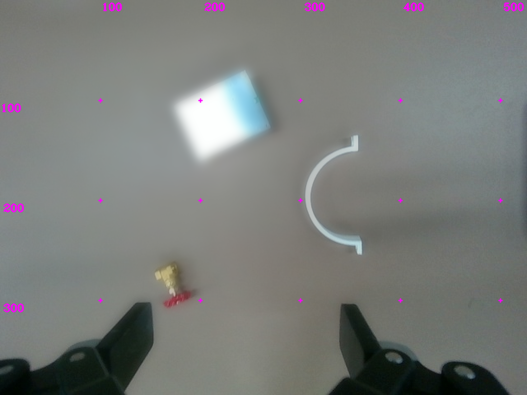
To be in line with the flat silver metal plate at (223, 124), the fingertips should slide 6 cm left.
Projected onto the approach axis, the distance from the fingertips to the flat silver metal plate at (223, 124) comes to 37 cm.
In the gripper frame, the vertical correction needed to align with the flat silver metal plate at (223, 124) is 15 cm up.
